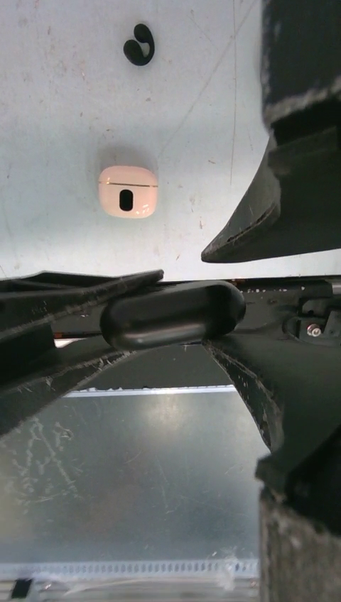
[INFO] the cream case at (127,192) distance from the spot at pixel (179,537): 51 centimetres
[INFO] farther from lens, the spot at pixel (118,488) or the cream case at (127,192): The spot at pixel (118,488)
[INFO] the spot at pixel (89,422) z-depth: 39 centimetres
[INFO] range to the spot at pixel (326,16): 3 centimetres
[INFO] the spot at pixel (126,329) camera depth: 13 centimetres
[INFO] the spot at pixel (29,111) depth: 27 centimetres
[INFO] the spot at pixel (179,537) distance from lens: 47 centimetres
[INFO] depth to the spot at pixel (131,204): 27 centimetres
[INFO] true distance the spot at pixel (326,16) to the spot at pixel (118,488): 51 centimetres
